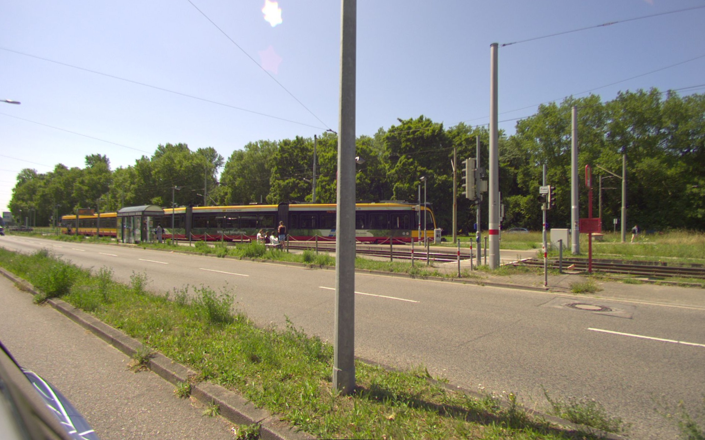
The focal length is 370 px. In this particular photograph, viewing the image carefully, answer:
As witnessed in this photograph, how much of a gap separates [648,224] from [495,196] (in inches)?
1084

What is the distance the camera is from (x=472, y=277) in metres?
10.6

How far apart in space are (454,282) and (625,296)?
3944 millimetres

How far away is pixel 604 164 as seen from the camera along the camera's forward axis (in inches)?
2124

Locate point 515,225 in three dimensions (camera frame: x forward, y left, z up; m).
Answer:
(64.72, -29.74, -1.12)

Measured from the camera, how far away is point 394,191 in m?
47.5

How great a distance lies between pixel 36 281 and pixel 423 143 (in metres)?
44.8

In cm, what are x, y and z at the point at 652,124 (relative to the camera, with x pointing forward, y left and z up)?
(5620, -4684, 1403)

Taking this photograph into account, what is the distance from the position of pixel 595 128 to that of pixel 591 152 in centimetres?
415

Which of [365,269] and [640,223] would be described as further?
[640,223]

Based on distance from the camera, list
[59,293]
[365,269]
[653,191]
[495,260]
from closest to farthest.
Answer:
[59,293] < [365,269] < [495,260] < [653,191]

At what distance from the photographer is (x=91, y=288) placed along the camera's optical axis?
7608mm

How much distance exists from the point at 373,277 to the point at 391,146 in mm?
40082

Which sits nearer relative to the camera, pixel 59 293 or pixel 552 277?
pixel 59 293

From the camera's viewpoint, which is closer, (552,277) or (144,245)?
(552,277)

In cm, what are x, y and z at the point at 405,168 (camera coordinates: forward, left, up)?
(4714, -748, 636)

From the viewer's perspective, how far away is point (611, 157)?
55.6 metres

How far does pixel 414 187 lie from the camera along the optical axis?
45814mm

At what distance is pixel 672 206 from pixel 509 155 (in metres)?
24.6

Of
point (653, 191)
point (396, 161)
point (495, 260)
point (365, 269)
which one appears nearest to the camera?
point (365, 269)

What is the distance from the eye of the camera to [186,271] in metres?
13.1

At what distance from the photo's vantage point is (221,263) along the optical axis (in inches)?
666

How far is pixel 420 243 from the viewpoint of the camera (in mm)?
27777
